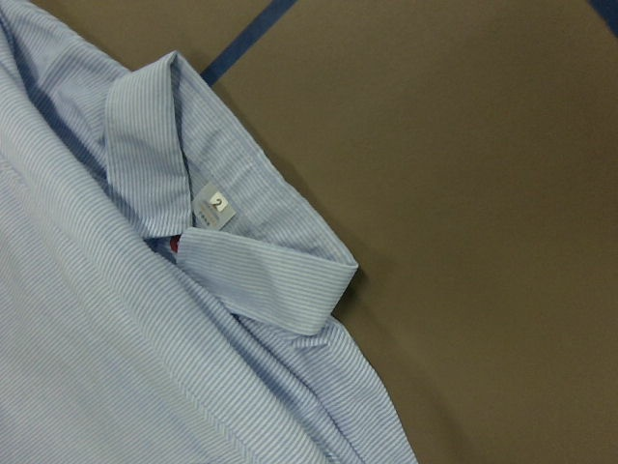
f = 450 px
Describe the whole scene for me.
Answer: A light blue and white striped shirt lies on a plain brown surface, filling the left side of the view. Its collar sticks out toward the middle, with a small tag and a bit of dark red showing inside it. Dark blue lines cross the surface near the top.
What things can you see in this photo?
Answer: A striped shirt with a small label inside its collar, lying on a brown surface with dark blue lines.
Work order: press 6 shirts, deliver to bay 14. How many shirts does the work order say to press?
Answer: 6 shirts
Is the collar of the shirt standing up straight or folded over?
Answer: The collar is folded over.
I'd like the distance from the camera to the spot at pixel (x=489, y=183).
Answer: 225 millimeters
